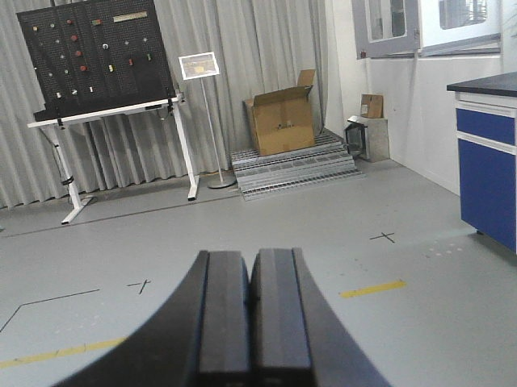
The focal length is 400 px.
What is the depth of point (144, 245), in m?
2.57
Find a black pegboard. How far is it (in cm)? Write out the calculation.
Position in the image: (96, 49)
Endpoints: (33, 67), (162, 44)
Apparent span = √((162 - 33)² + (67 - 44)²) = 131 px
Physical span ≈ 97.9 cm
Distance = focal length · physical span / apparent span = 400 · 97.9 / 131 = 298.9 cm
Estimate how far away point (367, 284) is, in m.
1.78
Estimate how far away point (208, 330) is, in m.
0.08
